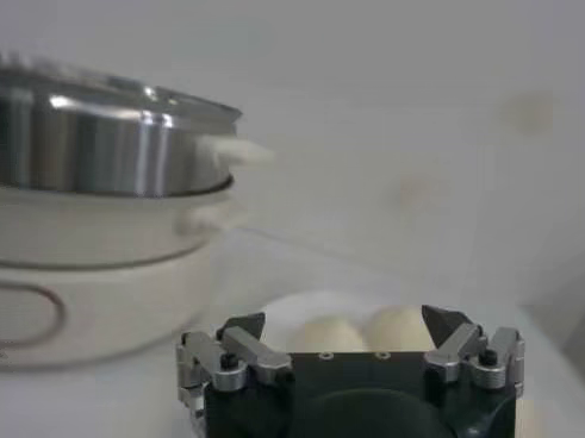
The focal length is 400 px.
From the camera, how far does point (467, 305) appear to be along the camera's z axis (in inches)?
25.16

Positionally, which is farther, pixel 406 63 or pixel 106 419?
pixel 406 63

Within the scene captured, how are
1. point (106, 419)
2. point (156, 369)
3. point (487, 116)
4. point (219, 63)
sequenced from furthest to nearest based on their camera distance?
point (219, 63), point (487, 116), point (156, 369), point (106, 419)

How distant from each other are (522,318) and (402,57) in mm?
469

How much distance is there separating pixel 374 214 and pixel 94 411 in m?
0.487

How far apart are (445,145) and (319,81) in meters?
0.228

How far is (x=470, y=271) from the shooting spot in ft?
2.077

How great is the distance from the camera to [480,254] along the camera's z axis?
24.63 inches

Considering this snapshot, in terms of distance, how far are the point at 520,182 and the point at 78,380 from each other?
2.041 feet

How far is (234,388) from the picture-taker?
14.4 centimetres

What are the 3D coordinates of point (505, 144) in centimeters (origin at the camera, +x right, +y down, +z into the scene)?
(33.7, -11.8, 59.4)

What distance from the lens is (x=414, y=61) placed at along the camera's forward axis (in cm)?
60.9

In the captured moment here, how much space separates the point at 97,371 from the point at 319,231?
0.433 metres

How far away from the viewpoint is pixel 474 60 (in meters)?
0.588

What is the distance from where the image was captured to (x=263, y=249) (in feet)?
2.164

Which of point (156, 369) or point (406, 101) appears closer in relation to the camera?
point (156, 369)

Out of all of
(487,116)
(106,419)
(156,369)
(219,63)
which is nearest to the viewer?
(106,419)

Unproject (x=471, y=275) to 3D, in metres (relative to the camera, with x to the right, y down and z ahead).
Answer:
(0.299, 0.095, 0.633)

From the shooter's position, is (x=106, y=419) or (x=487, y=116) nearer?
(x=106, y=419)

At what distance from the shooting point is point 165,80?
696mm

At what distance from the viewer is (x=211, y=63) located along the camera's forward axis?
0.676 metres

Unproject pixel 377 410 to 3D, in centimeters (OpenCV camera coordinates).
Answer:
(2.8, 6.2, 12.5)

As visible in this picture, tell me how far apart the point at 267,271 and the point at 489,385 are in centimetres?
46.5
